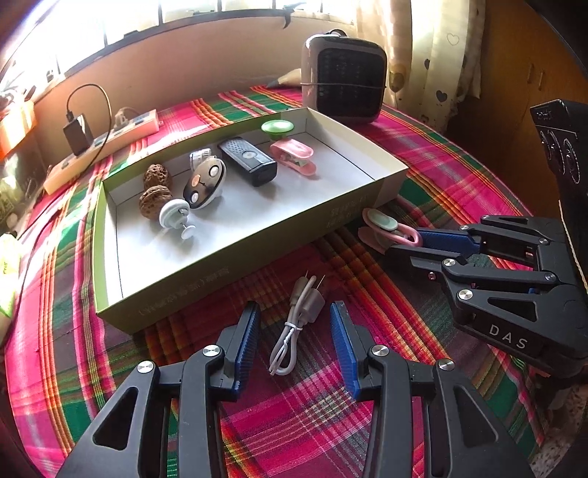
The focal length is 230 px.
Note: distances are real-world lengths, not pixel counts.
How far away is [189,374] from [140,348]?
0.246 feet

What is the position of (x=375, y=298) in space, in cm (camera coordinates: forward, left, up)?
(13.3, -5.1, -3.0)

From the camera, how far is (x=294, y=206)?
0.176m

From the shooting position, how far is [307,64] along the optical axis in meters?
0.211

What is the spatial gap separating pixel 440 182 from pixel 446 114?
2.467 ft

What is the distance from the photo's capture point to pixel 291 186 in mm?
190

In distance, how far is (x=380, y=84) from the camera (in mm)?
226

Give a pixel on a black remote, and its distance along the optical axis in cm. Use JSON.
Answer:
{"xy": [248, 162], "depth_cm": 17.4}

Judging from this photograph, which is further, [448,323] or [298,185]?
[298,185]

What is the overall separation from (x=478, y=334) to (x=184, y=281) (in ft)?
0.467

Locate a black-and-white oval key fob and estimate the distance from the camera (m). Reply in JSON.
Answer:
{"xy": [204, 180], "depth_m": 0.162}

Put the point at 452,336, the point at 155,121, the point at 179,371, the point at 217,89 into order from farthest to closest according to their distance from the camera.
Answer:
the point at 217,89
the point at 155,121
the point at 452,336
the point at 179,371

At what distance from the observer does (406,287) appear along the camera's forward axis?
0.138 m

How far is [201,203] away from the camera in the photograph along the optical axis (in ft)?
0.531

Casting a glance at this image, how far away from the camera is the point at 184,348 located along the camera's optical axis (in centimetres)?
11.0

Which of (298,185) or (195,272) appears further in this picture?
(298,185)

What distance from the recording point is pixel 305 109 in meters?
0.227

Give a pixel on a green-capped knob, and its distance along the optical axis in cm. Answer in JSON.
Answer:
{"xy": [278, 127], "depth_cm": 19.7}

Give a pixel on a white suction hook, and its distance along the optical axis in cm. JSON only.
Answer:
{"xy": [176, 217], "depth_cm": 14.5}

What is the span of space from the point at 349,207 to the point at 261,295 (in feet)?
0.268

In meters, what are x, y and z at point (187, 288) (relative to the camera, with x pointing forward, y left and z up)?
(0.110, 0.057, -0.021)

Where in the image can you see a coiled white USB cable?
(298,324)
